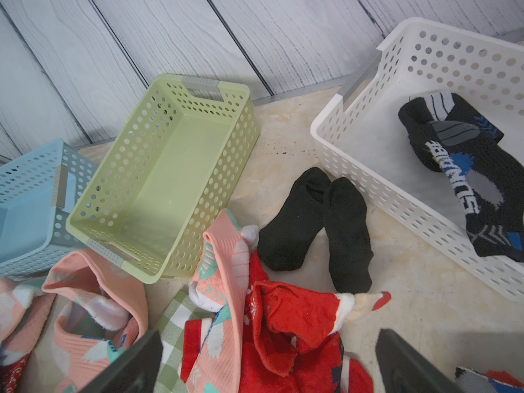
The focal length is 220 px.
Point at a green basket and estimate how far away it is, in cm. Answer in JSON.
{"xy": [158, 191], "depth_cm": 41.1}
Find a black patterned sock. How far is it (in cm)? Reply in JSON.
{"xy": [439, 107], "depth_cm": 30.1}
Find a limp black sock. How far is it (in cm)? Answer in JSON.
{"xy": [490, 180], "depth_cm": 20.3}
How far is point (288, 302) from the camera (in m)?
0.222
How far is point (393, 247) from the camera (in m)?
0.287
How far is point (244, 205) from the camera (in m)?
0.361
